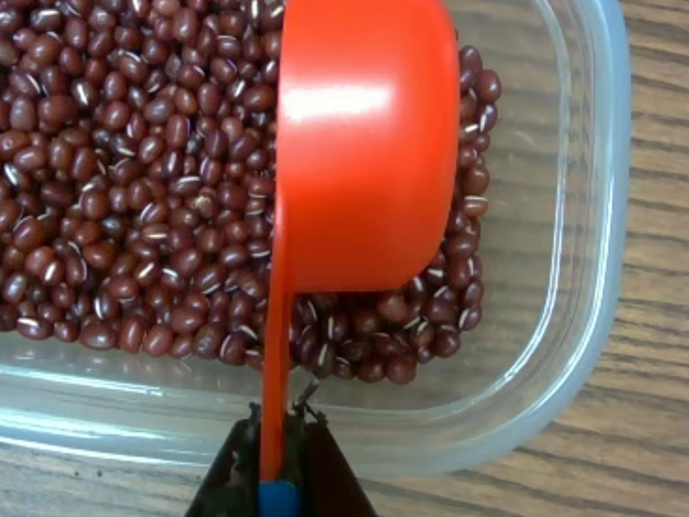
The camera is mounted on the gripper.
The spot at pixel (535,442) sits 18.1 cm from the camera.
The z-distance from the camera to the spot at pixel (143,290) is 13.7 cm.
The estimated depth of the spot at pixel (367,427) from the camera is 16.7 cm.
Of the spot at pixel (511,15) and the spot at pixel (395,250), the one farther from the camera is the spot at pixel (511,15).
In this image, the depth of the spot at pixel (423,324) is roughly 14.0 cm.
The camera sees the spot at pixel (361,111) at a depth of 9.3 cm.
